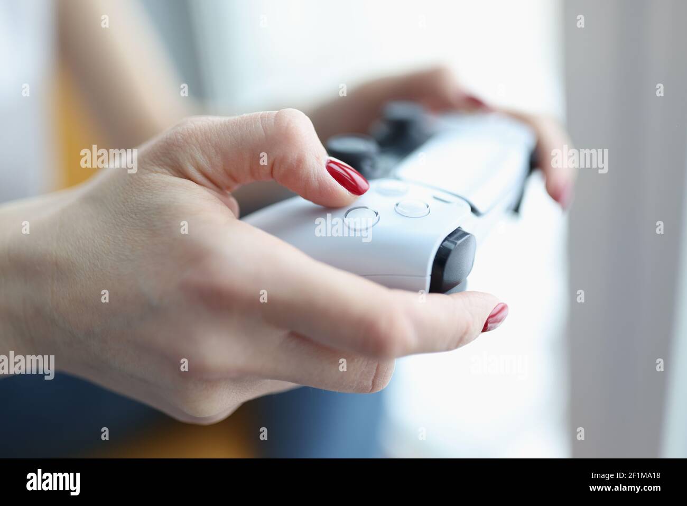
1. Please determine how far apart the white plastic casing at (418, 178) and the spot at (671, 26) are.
15.4 cm.
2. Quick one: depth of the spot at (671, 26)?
35.9 cm.
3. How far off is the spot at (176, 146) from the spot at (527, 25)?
24.6 cm.
